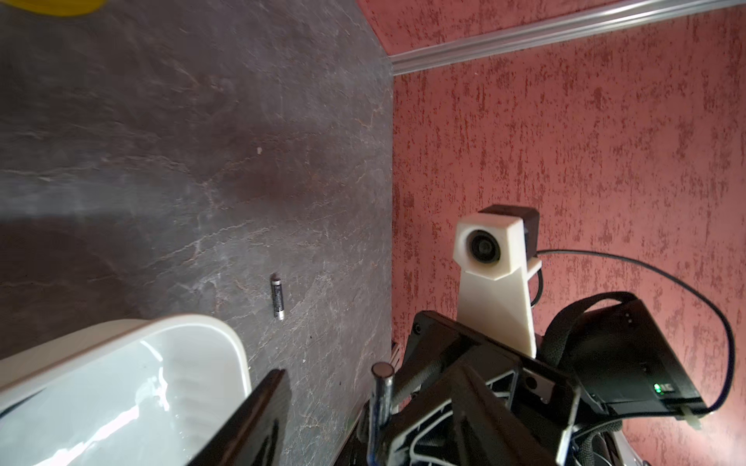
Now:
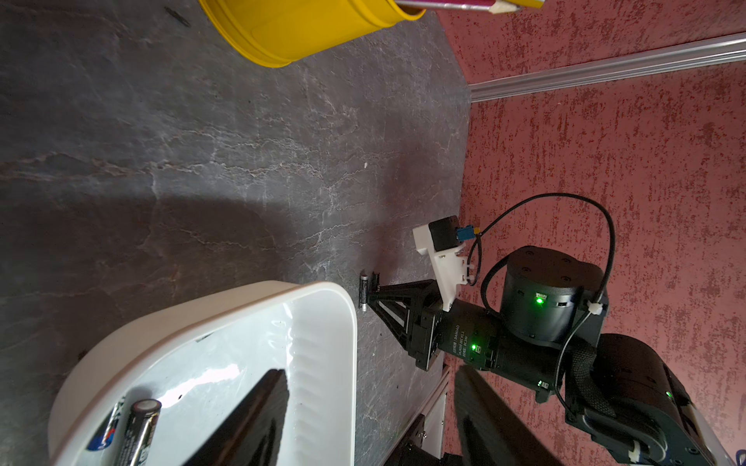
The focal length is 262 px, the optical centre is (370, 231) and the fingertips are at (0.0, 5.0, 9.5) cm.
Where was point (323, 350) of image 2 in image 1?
[208, 390]
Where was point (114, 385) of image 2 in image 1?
out of view
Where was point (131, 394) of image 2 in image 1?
out of view
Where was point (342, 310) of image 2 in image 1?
[218, 342]
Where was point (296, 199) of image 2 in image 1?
[144, 203]
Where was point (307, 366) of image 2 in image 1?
[195, 410]
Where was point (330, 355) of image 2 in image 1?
[218, 395]
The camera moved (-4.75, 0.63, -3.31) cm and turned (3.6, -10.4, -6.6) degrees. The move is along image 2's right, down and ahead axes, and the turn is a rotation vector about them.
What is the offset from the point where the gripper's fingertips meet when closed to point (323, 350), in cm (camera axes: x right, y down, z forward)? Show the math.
Match in image 1: (208, 390)
Lens distortion: small
Without the rotation = (208, 390) rotated by (-3.6, 10.4, 6.6) degrees = (247, 381)
Disparity in x = 247 - 323 = -76 px
Pixels from centre = 247 - 370 = -123 px
Depth = (focal length * move right - pixels from centre * move ahead) / disparity = (262 * (-4.75) - (-123) * (-3.31)) / (-76) = (-1244.5 - 407.13) / (-76) = -1651.63 / (-76) = 21.7 cm
Right of the camera ≈ -3.9 cm
Down from the camera ≈ 9.2 cm
Offset = (right, down, depth) - fingertips = (-3.9, 9.2, 21.7) - (0.0, 5.0, 9.5) = (-3.9, 4.2, 12.2) cm
Between the fingers? no
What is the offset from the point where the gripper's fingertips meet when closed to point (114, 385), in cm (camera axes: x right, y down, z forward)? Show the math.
Match in image 1: out of view, so can't triangulate
Depth by eye ≈ 8.9 cm
Right of the camera ≈ -8.8 cm
Down from the camera ≈ 4.9 cm
Offset = (right, down, depth) - fingertips = (-8.8, 4.9, 8.9) - (0.0, 5.0, 9.5) = (-8.8, -0.1, -0.6) cm
Between the fingers? no
